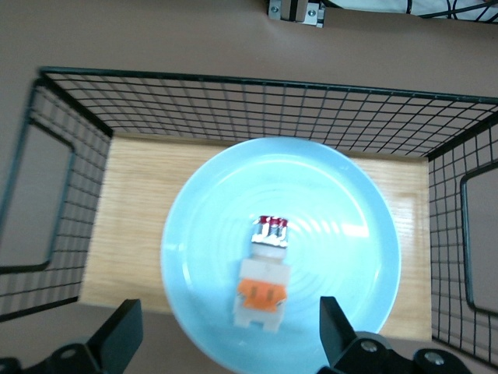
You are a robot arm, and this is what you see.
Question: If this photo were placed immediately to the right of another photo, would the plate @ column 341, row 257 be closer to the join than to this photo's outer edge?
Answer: No

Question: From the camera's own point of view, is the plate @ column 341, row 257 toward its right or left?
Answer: Right

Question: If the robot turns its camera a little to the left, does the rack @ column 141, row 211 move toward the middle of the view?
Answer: Yes

